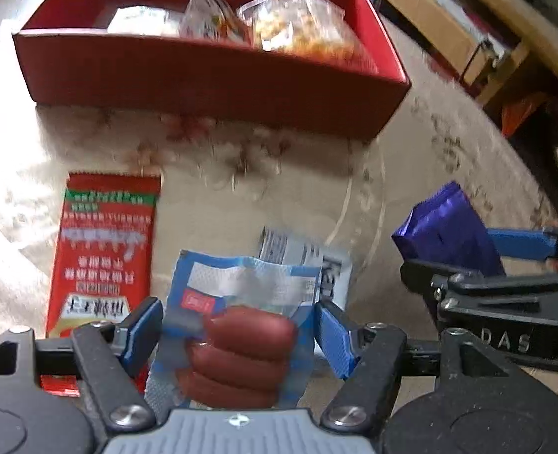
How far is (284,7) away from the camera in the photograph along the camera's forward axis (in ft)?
0.848

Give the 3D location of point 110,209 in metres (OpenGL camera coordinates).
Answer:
(-0.095, 0.010, -0.194)

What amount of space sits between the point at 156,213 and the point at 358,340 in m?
0.150

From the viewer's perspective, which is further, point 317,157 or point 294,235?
point 317,157

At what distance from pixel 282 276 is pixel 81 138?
176mm

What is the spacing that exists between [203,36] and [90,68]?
0.081m

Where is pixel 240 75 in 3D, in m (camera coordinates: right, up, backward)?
(-0.023, 0.096, -0.221)

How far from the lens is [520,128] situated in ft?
1.562

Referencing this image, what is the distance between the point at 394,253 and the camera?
0.809 ft

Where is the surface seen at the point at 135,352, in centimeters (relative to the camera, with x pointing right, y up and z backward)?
(-4.1, -3.7, -9.8)

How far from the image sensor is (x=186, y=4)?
31.7 centimetres

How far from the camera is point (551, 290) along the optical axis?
11.7cm

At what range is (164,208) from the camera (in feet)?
0.704

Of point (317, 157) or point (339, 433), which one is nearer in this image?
point (339, 433)

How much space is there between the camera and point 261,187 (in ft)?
0.787

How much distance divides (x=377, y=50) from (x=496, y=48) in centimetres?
28.1

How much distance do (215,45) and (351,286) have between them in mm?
168

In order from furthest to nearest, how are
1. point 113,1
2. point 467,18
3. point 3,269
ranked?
1. point 467,18
2. point 113,1
3. point 3,269

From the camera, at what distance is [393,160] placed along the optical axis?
0.287 metres

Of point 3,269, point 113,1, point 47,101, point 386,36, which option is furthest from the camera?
point 113,1

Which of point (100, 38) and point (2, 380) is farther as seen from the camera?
point (100, 38)

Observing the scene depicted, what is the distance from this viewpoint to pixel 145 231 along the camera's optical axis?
195 millimetres

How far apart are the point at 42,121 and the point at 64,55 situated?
5.5 centimetres
